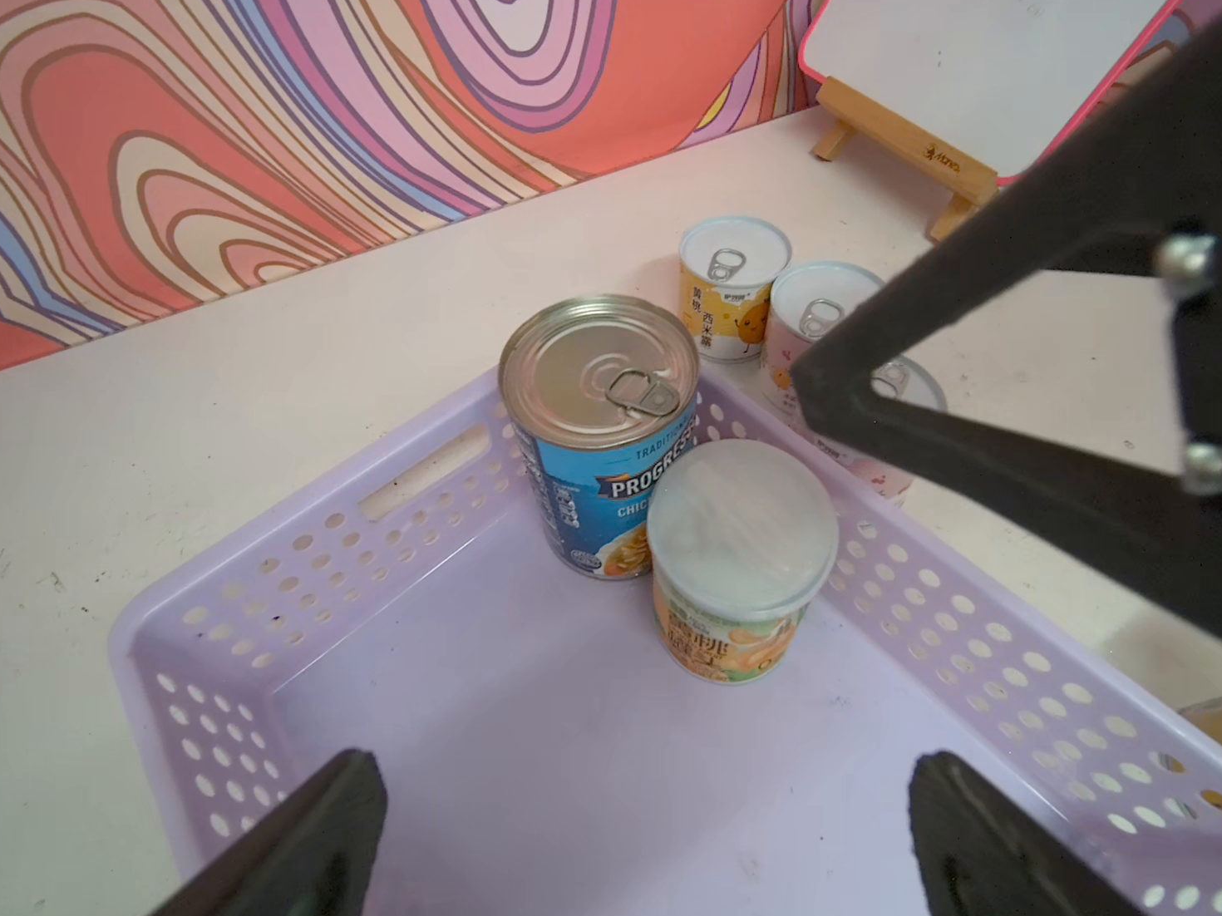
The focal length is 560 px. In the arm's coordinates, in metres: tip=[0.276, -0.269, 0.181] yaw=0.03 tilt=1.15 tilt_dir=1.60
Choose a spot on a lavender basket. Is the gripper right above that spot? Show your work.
Lavender basket: at (327, 573)
Spot straight below the gripper: (649, 880)
Offset right in the picture ≈ -0.143 m
Offset up in the picture ≈ 0.103 m
Picture right, in the arm's axes = (cos(yaw), sin(yaw)) = (cos(0.03), sin(0.03)) = (1.000, 0.030)
Picture up, in the arm's axes = (-sin(yaw), cos(yaw)) = (-0.030, 1.000)
Move = offset right × picture right + offset up × picture up = -0.143 × (1.000, 0.030) + 0.103 × (-0.030, 1.000) = (-0.146, 0.099) m
Goal = tip + move = (0.276, -0.269) + (-0.146, 0.099) = (0.130, -0.170) m
Length of the move = √((-0.146)² + 0.099²) = 0.176 m
Lined up (within 0.02 m)? 0.176 ≥ 0.02, so no
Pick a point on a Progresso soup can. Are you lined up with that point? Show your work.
Progresso soup can: at (603, 488)
Spot straight below the gripper: (649, 880)
Offset right in the picture ≈ -0.016 m
Offset up in the picture ≈ 0.120 m
Picture right, in the arm's axes = (cos(yaw), sin(yaw)) = (cos(0.03), sin(0.03)) = (1.000, 0.030)
Picture up, in the arm's axes = (-sin(yaw), cos(yaw)) = (-0.030, 1.000)
Move = offset right × picture right + offset up × picture up = -0.016 × (1.000, 0.030) + 0.120 × (-0.030, 1.000) = (-0.020, 0.120) m
Goal = tip + move = (0.276, -0.269) + (-0.020, 0.120) = (0.256, -0.149) m
Length of the move = √((-0.020)² + 0.120²) = 0.122 m
Lined up (within 0.02 m)? 0.122 ≥ 0.02, so no
